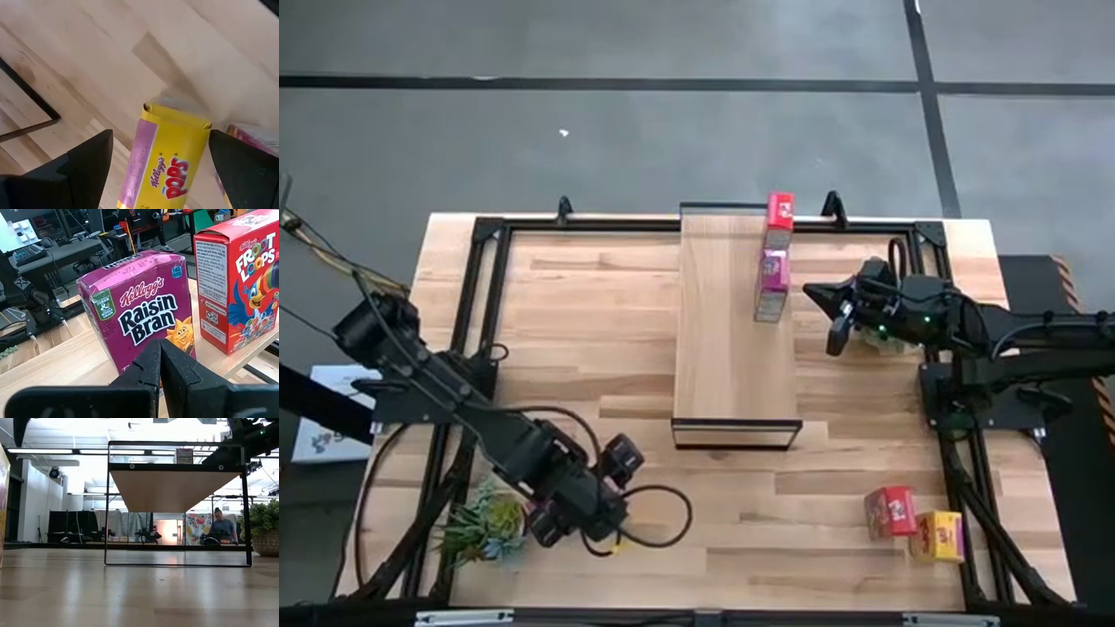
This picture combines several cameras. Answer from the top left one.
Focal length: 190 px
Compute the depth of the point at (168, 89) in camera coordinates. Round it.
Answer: 22 centimeters.
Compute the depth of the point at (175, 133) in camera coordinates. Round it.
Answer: 11 centimeters.
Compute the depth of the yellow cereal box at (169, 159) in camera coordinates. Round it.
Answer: 11 centimeters.
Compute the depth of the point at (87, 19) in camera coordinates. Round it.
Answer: 24 centimeters.
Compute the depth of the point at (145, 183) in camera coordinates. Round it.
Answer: 11 centimeters.
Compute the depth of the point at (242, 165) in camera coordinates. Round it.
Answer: 7 centimeters.
